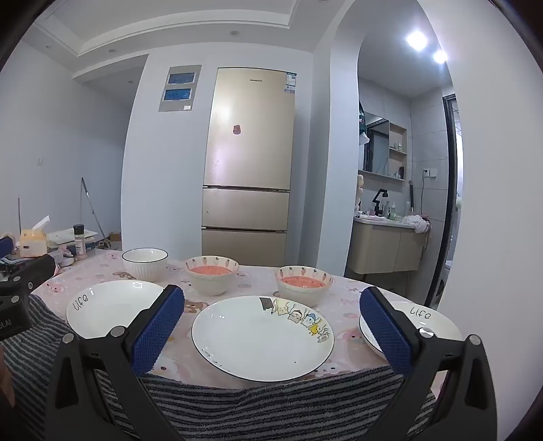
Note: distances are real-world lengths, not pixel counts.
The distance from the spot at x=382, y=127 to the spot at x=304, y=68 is 0.97 metres.
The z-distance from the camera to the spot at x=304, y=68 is 1.57 metres.
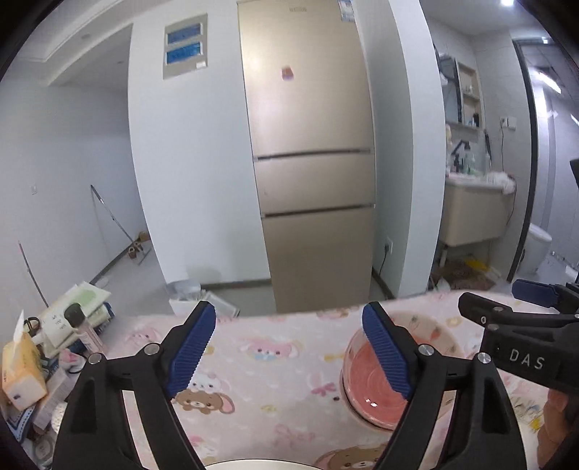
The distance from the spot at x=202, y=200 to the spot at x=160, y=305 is 0.91 metres.
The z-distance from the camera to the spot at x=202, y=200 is 1.40 metres.
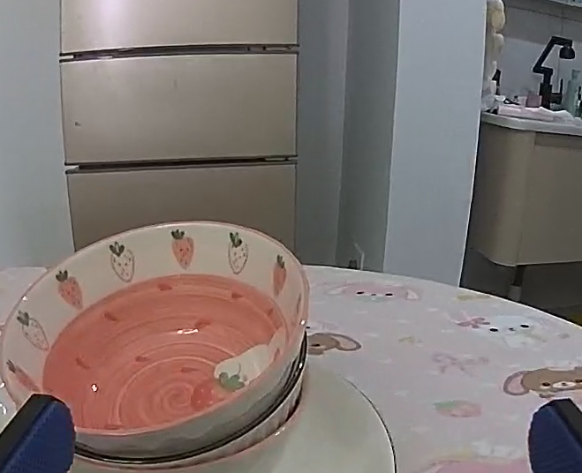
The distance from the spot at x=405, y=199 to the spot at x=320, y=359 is 1.02 metres.
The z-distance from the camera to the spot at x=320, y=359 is 0.40 metres.
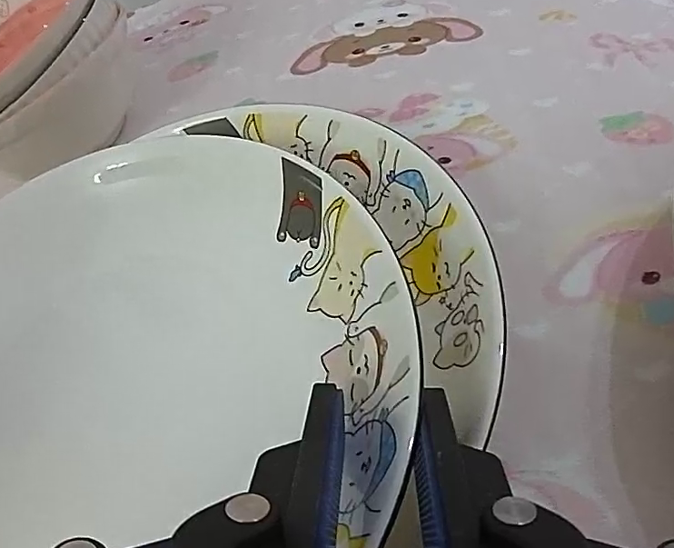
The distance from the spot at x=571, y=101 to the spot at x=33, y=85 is 0.24 metres.
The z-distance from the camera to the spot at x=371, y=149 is 0.18 metres.
